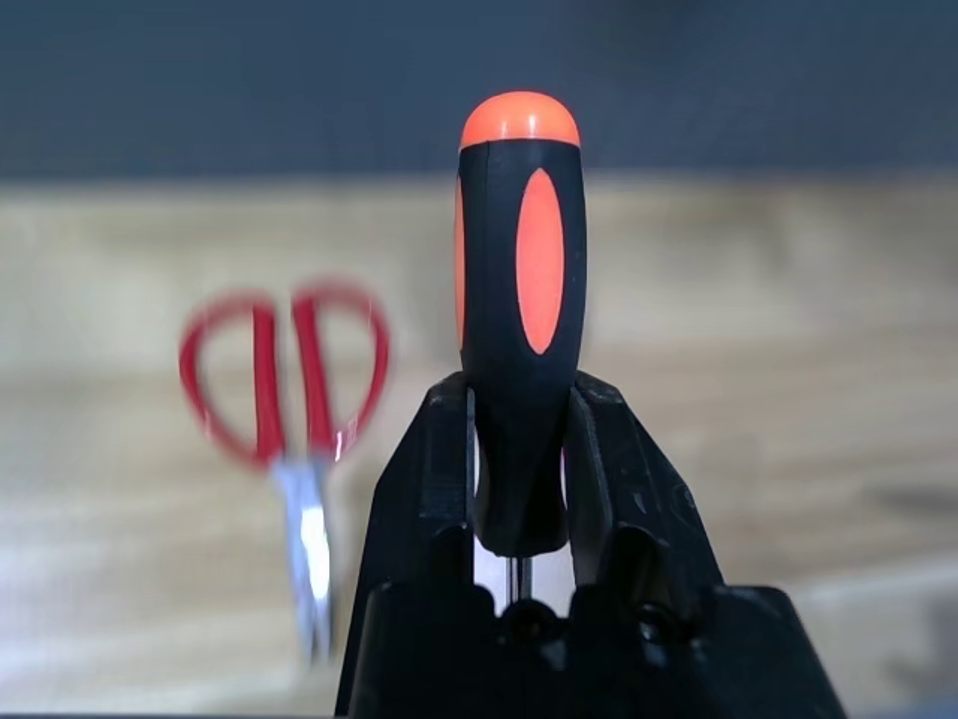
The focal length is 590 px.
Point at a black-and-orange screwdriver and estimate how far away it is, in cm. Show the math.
Location: (520, 195)
Opposite edges: (460, 343), (580, 343)
Apparent size = 580 - 460 = 120 px
Physical size ≈ 2.4 cm
Depth = focal length × physical size / apparent size = 590 × 2.4 / 120 = 11.8 cm
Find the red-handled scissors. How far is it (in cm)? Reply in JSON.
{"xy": [301, 478], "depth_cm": 25.4}
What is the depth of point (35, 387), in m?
0.26
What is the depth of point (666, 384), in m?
0.30
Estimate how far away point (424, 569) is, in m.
0.07
